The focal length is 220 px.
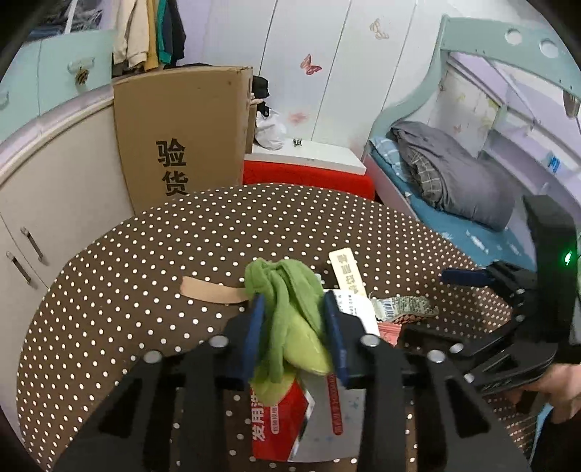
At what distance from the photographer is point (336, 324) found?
3.46 inches

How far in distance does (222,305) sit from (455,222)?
1173 millimetres

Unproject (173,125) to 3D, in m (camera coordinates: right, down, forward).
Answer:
(-0.360, -0.355, 0.538)

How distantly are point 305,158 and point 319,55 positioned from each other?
656 millimetres

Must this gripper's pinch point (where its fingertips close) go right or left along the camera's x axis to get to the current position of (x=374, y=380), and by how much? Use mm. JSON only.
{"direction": "right", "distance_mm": 25}

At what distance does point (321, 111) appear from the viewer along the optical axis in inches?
46.72

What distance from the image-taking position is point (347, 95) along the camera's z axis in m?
1.112

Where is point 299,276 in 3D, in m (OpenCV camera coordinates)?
(0.004, 0.018, 0.119)

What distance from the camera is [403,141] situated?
110.1 centimetres

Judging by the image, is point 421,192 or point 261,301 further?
point 421,192

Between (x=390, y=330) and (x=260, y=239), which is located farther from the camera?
(x=260, y=239)

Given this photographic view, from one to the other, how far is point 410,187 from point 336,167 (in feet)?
1.352

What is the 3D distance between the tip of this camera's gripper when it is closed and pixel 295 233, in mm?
94

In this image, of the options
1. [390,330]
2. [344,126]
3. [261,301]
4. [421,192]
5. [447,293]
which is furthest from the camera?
[344,126]

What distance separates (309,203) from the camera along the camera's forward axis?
25.3 centimetres

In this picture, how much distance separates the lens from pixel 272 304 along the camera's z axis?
0.110 meters

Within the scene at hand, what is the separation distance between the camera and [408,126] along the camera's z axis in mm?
1131

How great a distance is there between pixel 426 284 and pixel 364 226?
9.6cm

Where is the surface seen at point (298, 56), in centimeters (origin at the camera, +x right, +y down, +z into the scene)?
(3.4, -103.8, 92.3)

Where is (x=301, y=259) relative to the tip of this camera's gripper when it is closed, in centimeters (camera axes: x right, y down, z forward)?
(0.8, -2.0, 6.2)

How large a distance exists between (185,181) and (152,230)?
0.596m

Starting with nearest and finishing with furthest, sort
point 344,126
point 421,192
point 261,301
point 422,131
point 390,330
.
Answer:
point 261,301, point 390,330, point 421,192, point 422,131, point 344,126

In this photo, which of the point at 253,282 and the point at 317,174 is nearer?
the point at 253,282

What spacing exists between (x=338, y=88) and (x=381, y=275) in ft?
4.304

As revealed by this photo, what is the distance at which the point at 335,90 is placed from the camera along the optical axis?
109.2 centimetres

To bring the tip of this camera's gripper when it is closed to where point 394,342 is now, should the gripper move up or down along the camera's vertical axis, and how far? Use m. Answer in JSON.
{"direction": "down", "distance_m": 0.032}

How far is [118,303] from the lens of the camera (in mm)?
126
